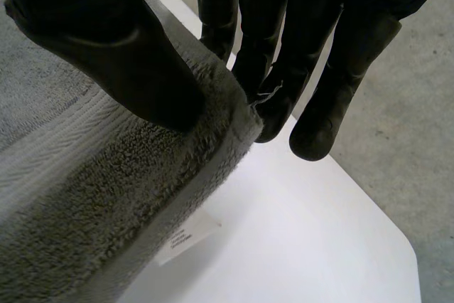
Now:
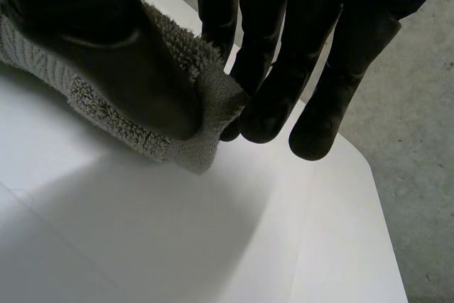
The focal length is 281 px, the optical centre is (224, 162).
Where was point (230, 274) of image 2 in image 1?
out of view
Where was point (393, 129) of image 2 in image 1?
[446, 226]
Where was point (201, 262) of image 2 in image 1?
out of view
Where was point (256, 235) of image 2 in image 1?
out of view
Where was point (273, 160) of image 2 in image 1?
[329, 287]
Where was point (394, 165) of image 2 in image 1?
[442, 258]
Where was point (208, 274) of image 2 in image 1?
out of view
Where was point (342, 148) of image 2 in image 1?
[391, 241]
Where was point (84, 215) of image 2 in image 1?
out of view
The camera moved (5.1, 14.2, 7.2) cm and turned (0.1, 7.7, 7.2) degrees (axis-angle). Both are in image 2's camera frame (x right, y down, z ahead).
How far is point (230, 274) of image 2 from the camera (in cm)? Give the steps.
Same point in image 1: out of view, so can't triangulate
Depth ≈ 15.8 cm
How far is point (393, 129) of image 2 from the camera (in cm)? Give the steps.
Same point in image 1: (446, 226)
Lens distortion: small
Corrected for the turn = (446, 226) rotated by (-0.1, -7.7, -7.2) degrees = (396, 197)
Disparity in y = 197 - 129 = 68 px
Pixels from centre = 197 - 162 = 35 px
Depth = (focal length * move down - pixels from centre * move ahead) / disparity = (281 * 14.2 - 35 * 7.2) / 68 = (3990.2 - 252) / 68 = 3738.2 / 68 = 55.0 cm
